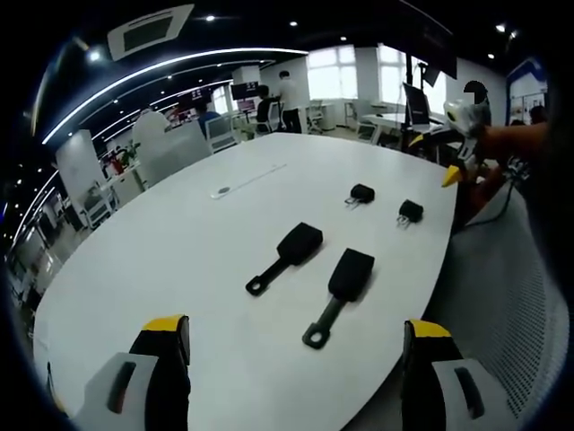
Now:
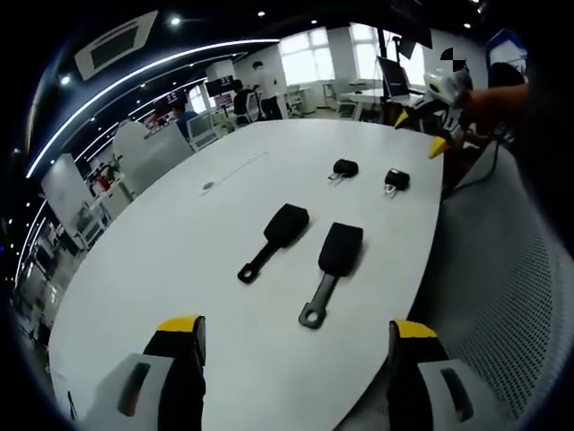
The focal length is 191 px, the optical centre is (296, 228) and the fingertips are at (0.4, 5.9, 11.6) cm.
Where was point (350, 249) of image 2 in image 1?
[360, 276]
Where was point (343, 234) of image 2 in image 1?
[354, 261]
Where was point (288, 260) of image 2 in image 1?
[298, 278]
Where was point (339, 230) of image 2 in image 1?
[351, 256]
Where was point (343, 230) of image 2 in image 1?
[356, 257]
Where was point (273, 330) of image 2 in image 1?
[276, 345]
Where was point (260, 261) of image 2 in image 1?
[270, 276]
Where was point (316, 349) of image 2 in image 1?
[317, 369]
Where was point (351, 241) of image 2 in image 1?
[361, 269]
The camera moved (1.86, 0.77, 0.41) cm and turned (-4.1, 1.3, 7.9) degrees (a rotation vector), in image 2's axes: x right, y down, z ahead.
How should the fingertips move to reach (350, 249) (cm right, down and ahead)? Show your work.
Match in image 1: (360, 276)
Lens distortion: too large to triangulate
Depth ≈ 25.1 cm
Right of the camera ≈ 7.4 cm
Down from the camera ≈ 2.9 cm
Offset = (right, down, depth) - fingertips = (7.4, 2.9, 25.1) - (0.4, 5.9, 11.6) = (7.0, -3.0, 13.5) cm
Would closing now pinch that exact spot? no
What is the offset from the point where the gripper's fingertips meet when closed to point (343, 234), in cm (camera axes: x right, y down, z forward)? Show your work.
Match in image 1: (354, 261)
Lens distortion: too large to triangulate
Depth ≈ 26.9 cm
Right of the camera = (x - centre x) * depth / focal length = (343 - 296) * 26.9 / 191 = 6.6 cm
Down from the camera = (y - centre y) * depth / focal length = (234 - 228) * 26.9 / 191 = 0.8 cm
Offset = (right, down, depth) - fingertips = (6.6, 0.8, 26.9) - (0.4, 5.9, 11.6) = (6.2, -5.1, 15.3) cm
Would closing now pinch that exact spot? no
